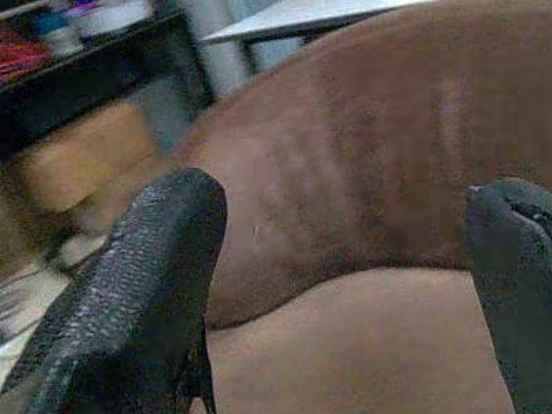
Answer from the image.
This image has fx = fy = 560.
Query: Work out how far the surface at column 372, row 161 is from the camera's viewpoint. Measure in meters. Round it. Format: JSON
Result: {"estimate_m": 0.82}
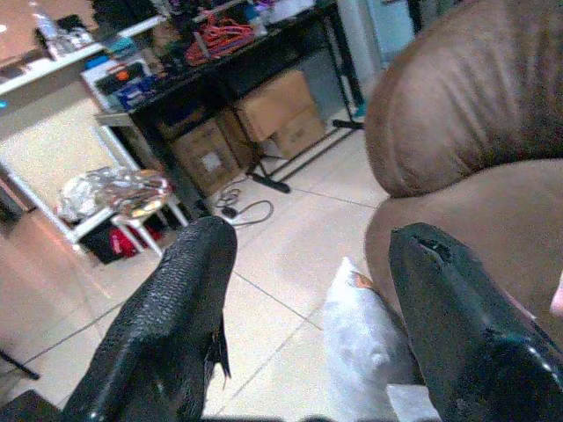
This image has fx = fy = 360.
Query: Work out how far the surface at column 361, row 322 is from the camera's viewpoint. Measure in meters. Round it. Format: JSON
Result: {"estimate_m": 0.63}
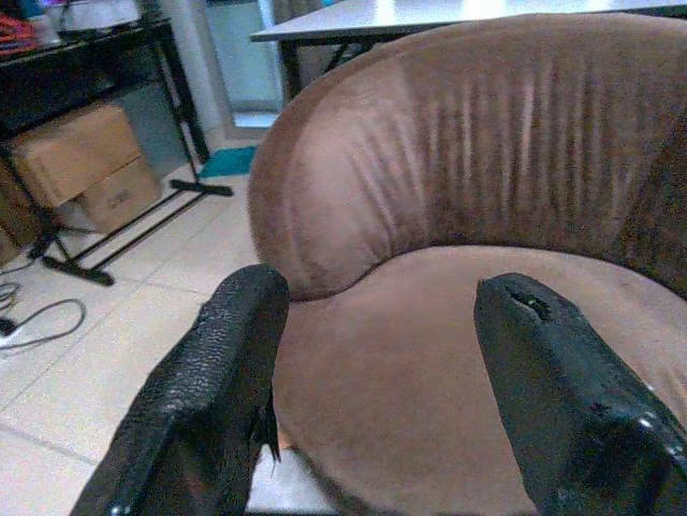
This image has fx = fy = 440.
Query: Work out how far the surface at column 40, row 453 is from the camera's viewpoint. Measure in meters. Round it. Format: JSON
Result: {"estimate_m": 1.02}
